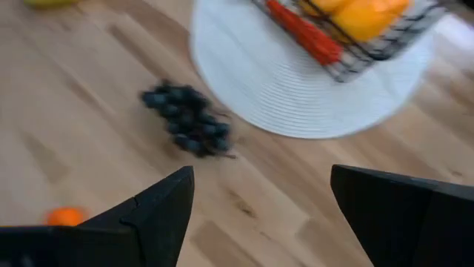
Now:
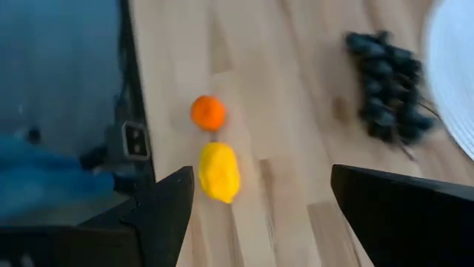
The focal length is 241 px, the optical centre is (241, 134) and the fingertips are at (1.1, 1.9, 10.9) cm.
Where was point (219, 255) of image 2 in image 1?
out of view
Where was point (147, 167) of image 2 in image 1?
out of view
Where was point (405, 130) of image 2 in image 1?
[212, 143]
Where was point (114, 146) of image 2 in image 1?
out of view
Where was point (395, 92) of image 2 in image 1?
[188, 123]
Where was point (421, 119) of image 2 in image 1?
[216, 130]
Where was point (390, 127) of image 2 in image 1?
[205, 145]
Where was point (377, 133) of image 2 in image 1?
[203, 153]
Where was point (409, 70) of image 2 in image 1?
[189, 101]
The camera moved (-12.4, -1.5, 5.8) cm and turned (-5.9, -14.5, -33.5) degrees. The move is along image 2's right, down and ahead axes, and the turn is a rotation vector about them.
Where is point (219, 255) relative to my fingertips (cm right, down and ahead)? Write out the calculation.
Same point in image 1: out of view, so can't triangulate
Estimated depth ≈ 27.8 cm
Right of the camera ≈ -2.6 cm
Down from the camera ≈ 14.1 cm
Offset = (right, down, depth) - fingertips = (-2.6, 14.1, 27.8) - (1.1, 1.9, 10.9) = (-3.7, 12.2, 16.9) cm
Between the fingers? no
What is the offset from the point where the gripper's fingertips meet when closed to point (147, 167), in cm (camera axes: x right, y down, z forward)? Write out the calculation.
Same point in image 1: out of view, so can't triangulate
Estimated depth ≈ 29.5 cm
Right of the camera ≈ -11.7 cm
Down from the camera ≈ 4.1 cm
Offset = (right, down, depth) - fingertips = (-11.7, 4.1, 29.5) - (1.1, 1.9, 10.9) = (-12.8, 2.2, 18.6) cm
Between the fingers? no
